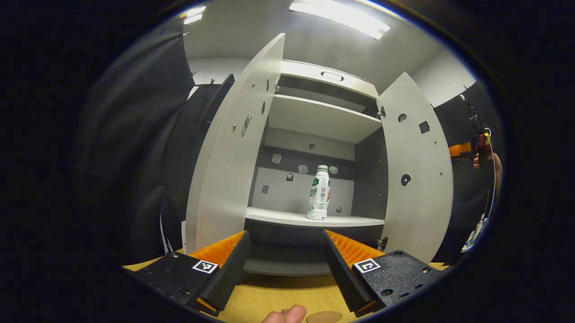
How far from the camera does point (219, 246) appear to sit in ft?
0.318

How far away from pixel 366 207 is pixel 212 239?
59.8 cm

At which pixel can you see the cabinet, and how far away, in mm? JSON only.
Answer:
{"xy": [324, 80], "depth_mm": 508}

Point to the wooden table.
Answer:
[278, 300]

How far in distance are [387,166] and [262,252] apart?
2.046 feet

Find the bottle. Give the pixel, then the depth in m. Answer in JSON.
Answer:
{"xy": [320, 192], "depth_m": 0.429}

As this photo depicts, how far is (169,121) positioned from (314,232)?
1111 millimetres

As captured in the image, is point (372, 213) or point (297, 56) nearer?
point (372, 213)

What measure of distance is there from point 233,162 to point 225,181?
3.6 centimetres

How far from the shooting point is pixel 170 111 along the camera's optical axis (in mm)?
633

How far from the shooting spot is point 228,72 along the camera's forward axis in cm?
154.9

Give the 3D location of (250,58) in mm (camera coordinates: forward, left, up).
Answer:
(1679, 587, 1963)

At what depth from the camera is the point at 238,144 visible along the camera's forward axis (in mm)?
207

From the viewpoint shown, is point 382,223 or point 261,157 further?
point 261,157

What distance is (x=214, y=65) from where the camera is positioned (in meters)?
1.543

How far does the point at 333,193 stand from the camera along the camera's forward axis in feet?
2.164

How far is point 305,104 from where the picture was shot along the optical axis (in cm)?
49.0

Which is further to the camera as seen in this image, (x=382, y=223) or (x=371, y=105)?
(x=371, y=105)

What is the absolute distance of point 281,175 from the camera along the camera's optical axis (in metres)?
0.653

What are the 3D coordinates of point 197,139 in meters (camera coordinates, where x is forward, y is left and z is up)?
(0.763, 0.555, 0.171)
